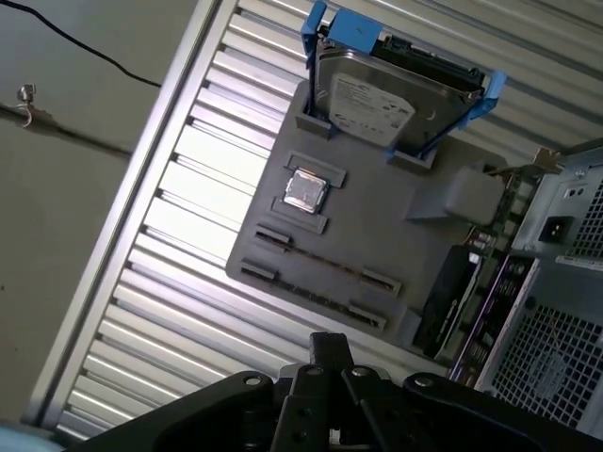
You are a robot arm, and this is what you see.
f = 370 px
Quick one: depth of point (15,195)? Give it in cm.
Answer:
118.7 cm
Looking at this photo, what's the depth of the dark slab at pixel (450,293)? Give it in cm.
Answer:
28.8 cm
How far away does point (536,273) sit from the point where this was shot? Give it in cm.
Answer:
30.0 cm
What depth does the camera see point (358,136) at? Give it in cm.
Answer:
34.3 cm
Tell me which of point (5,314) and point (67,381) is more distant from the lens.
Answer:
point (5,314)
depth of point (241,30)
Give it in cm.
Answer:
36.6 cm
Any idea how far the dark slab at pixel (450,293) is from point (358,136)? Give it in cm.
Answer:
16.0 cm
